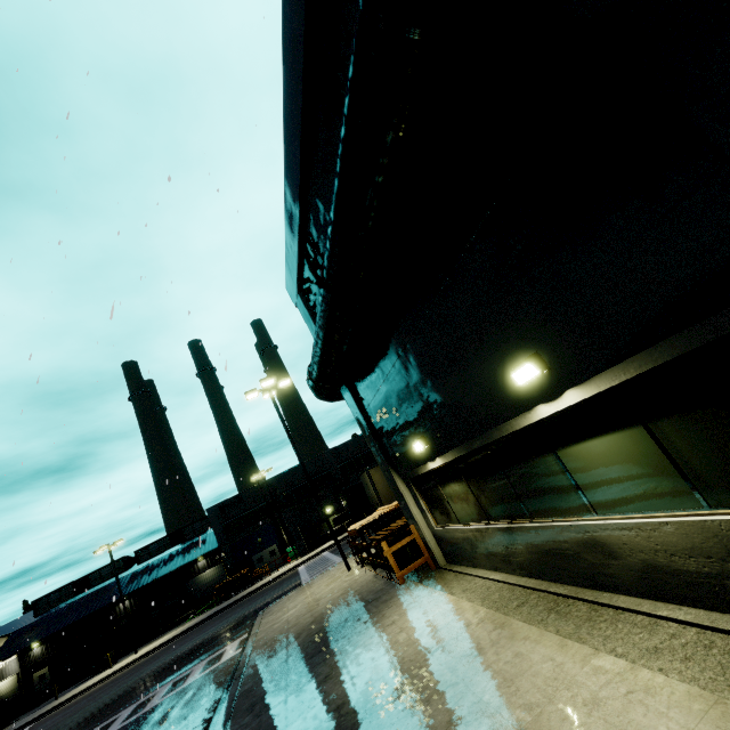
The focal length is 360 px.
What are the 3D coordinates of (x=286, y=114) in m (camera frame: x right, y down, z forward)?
(-1.78, -5.69, 8.30)

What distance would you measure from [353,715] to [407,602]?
11.8 feet

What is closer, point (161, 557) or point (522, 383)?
point (522, 383)

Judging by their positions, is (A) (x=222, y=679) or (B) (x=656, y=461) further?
(A) (x=222, y=679)

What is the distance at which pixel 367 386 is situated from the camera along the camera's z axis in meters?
10.9

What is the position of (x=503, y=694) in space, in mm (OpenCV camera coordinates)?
(1600, 3800, 4215)

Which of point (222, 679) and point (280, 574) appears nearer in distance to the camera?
point (222, 679)

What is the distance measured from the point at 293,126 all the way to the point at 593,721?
415 inches

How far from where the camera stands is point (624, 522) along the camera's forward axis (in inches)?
176

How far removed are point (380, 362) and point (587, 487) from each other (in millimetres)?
5438

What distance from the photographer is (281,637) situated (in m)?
11.9

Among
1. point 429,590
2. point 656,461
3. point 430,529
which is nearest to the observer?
point 656,461

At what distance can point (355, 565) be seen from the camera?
57.0 ft

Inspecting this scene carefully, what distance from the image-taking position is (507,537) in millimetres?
7027

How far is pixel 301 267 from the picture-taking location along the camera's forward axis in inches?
478

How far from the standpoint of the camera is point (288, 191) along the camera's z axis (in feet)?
33.1

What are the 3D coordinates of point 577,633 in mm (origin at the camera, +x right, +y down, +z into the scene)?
(2787, 3519, 4781)

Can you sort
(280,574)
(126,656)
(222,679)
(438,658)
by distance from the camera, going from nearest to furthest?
(438,658), (222,679), (280,574), (126,656)

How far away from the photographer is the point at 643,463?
4102 mm

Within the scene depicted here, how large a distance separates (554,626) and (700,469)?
10.4 feet

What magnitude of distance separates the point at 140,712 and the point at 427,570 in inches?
480

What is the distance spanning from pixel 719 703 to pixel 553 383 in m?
3.04

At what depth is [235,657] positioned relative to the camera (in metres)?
13.7
